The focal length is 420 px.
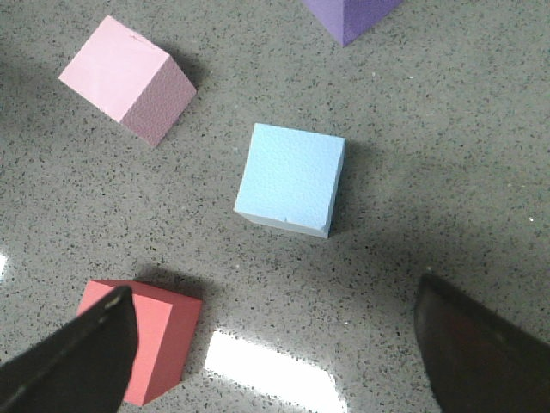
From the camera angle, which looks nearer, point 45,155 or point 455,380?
point 455,380

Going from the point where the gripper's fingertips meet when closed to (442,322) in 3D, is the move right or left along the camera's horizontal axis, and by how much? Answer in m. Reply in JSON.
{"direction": "right", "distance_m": 0.037}

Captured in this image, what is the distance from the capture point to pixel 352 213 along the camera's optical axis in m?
0.316

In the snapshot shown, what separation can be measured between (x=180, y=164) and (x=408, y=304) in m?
0.203

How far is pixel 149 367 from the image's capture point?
25.7 cm

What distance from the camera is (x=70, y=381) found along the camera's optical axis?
82 millimetres

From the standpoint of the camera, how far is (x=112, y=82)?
29.9 cm

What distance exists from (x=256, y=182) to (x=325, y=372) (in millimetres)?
144

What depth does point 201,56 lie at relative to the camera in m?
0.361

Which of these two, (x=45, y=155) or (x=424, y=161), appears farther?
(x=45, y=155)

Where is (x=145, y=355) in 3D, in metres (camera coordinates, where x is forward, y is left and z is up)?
(0.258, 0.077, -0.096)

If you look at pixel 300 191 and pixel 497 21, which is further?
pixel 497 21

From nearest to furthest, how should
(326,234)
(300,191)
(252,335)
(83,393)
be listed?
(83,393) < (300,191) < (326,234) < (252,335)

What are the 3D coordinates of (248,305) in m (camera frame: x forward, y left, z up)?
(0.315, 0.018, -0.080)

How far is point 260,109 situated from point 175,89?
0.224 feet

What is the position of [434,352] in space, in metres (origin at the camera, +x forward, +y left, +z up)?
(0.106, -0.040, -0.039)

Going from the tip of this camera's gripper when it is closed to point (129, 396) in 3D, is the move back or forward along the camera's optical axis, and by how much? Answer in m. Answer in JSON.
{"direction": "forward", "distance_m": 0.139}

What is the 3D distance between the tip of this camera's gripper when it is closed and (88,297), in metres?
0.199

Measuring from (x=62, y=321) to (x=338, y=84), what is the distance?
286 millimetres

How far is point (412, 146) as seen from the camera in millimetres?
320

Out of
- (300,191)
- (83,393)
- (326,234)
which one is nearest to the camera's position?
(83,393)

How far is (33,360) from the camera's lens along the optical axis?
7.9 centimetres

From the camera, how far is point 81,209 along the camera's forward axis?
35.0cm

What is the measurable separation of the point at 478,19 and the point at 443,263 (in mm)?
192

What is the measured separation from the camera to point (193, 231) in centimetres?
33.2

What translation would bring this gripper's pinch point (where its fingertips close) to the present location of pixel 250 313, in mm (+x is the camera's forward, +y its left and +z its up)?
(197, 19, -55)

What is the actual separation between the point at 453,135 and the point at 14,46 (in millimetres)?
391
